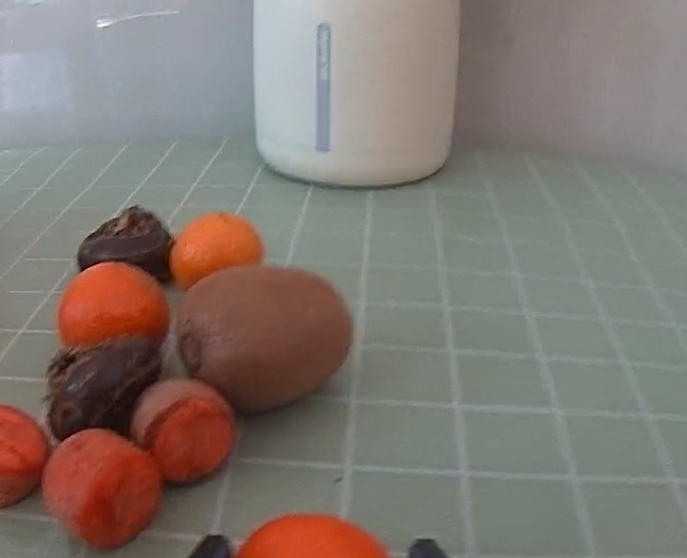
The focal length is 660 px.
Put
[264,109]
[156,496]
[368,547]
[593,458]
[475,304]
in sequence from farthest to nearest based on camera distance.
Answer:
[264,109] > [475,304] > [593,458] > [156,496] > [368,547]

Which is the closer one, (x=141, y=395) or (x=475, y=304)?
(x=141, y=395)

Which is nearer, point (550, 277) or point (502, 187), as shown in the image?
point (550, 277)

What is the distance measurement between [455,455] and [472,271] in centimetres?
12.7

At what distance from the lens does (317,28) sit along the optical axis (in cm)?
35.7

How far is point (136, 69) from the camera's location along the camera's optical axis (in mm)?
498

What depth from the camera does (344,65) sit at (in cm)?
36.2

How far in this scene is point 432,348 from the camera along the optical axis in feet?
0.841

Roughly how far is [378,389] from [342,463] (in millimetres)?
40

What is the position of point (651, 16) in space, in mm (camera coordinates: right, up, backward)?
(231, 210, -443)

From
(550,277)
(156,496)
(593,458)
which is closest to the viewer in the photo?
(156,496)

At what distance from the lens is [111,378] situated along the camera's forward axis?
186 mm

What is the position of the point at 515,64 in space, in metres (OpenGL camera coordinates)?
(0.127, 0.165, -0.473)

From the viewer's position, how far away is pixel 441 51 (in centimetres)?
37.9

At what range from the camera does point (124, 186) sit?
1.344ft

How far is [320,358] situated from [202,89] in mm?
357

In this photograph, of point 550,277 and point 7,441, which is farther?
point 550,277

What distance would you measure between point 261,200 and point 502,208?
5.49 inches

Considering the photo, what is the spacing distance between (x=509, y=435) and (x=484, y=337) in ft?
0.194

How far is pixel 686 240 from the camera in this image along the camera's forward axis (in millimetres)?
364

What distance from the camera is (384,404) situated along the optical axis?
22.7 centimetres

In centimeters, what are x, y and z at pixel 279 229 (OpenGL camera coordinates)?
(-3.3, 2.6, -35.0)

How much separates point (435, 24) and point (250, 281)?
0.232m
